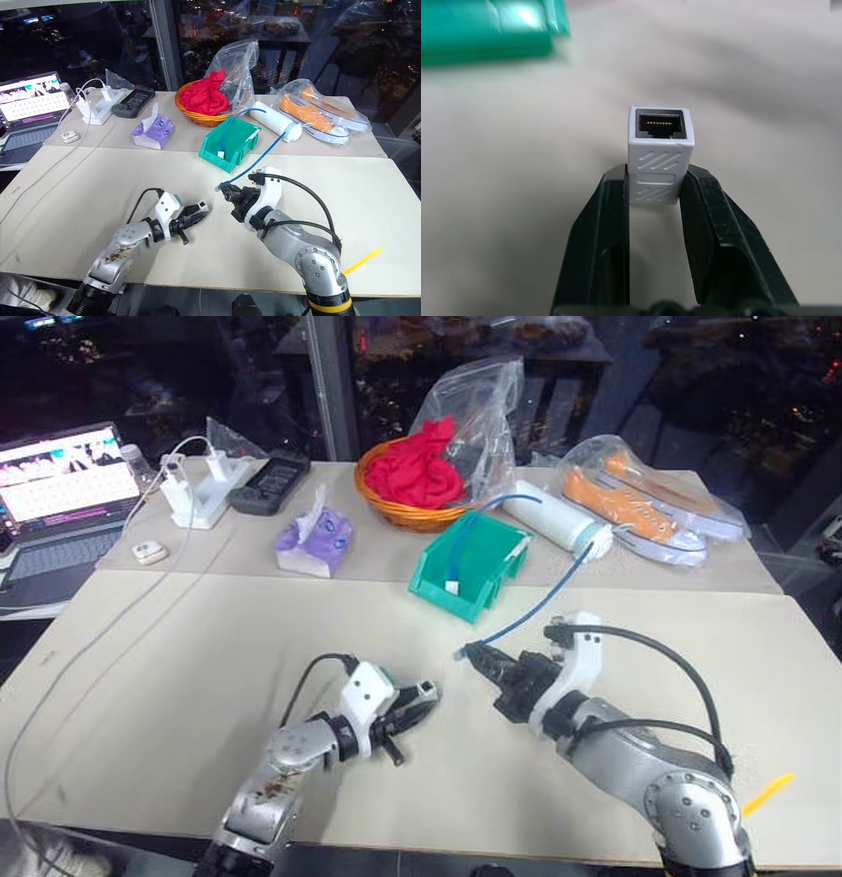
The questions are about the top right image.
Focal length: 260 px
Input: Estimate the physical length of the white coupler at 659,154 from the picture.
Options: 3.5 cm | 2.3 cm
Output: 3.5 cm
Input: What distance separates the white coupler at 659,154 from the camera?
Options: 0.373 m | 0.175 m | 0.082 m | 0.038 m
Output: 0.082 m
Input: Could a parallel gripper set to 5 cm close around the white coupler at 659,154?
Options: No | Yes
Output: Yes
